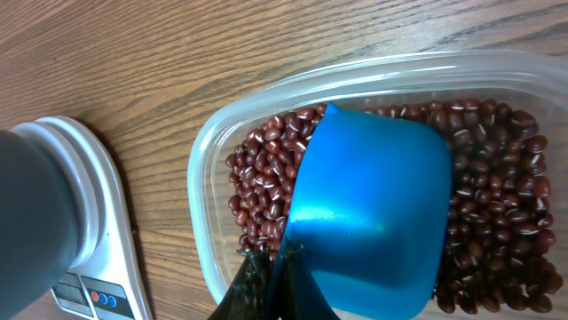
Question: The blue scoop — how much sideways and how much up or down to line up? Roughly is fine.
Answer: Right by 29mm and up by 12mm

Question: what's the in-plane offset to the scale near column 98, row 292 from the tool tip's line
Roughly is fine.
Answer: Left by 188mm and down by 174mm

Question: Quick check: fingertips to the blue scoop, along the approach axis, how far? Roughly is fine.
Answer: 8mm

